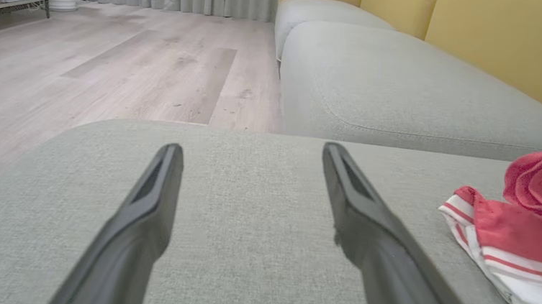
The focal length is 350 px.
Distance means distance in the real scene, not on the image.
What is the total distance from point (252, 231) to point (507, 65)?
108.1 cm

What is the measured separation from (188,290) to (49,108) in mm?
1279

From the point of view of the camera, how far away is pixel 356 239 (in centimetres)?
8.4

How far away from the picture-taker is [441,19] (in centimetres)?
144.5

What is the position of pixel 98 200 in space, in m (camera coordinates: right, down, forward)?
(-0.143, 0.040, 0.285)

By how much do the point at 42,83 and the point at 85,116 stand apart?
0.414 meters

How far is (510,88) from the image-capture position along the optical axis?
877 millimetres

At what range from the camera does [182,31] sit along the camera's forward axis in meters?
2.673

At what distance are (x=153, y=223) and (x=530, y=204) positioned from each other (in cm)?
25.1

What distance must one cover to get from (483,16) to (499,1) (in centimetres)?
7.8

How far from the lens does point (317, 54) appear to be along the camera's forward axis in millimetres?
980

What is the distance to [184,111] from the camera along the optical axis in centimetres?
135.2

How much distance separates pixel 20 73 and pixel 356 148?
164.3 centimetres

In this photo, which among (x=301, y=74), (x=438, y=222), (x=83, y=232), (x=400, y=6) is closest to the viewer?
(x=83, y=232)

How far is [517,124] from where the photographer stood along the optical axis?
65.1cm

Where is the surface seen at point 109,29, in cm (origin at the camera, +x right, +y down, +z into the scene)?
(-118.3, -90.4, 245.3)

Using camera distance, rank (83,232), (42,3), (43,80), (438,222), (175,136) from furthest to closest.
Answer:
(42,3) → (43,80) → (175,136) → (438,222) → (83,232)

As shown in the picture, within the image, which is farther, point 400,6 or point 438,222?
point 400,6

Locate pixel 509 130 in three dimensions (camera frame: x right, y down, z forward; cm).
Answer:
(42.1, -3.9, 63.4)

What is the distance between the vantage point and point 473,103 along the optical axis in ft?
2.256

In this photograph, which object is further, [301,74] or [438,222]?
[301,74]

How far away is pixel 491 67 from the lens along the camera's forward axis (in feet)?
3.592

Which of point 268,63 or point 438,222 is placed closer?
point 438,222
